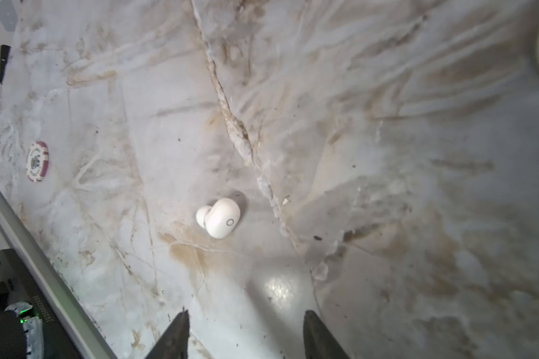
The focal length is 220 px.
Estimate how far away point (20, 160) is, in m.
0.255
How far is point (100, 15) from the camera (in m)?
0.198
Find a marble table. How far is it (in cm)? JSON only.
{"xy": [414, 207], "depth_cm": 9.1}
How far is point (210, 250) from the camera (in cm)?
13.4
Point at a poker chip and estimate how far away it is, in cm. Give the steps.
Location: (37, 160)
Edges: (35, 181), (40, 141)
Span in pixels = sqrt((40 - 35)**2 + (181 - 141)**2) = 40 px
True span ~ 3.9 cm
Distance = focal length * true span / span in pixels = 220 * 3.9 / 40 = 21.4 cm
